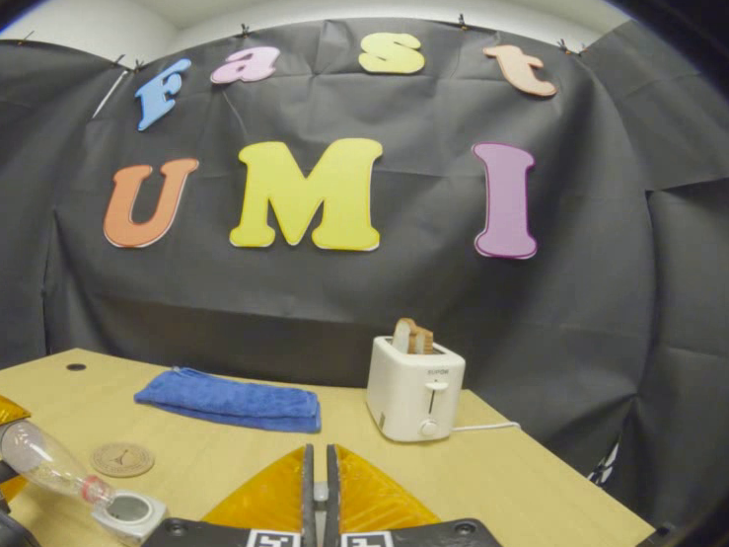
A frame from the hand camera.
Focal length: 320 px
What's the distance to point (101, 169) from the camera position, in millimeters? 726
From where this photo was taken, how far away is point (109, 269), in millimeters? 667
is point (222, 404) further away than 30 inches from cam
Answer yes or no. no
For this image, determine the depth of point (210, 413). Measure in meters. 0.450
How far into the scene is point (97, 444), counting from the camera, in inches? 10.2
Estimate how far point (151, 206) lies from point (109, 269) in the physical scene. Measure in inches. 9.1
